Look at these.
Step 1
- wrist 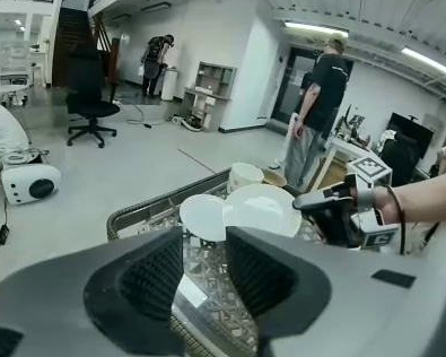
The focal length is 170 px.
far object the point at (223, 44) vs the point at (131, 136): the point at (223, 44)
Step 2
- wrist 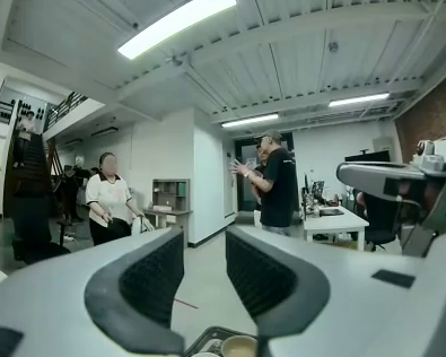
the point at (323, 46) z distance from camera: 1.72 m
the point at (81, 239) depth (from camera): 2.12 m
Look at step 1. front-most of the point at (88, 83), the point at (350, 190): the point at (350, 190)
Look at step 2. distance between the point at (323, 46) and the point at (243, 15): 1.25 m
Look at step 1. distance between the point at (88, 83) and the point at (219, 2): 3.12 m
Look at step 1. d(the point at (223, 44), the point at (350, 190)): 3.60 m
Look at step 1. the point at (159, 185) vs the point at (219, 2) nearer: the point at (159, 185)
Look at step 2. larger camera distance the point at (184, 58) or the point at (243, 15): the point at (184, 58)
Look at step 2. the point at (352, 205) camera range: 2.91 m
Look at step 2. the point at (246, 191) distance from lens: 5.34 m
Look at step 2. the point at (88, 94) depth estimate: 2.02 m
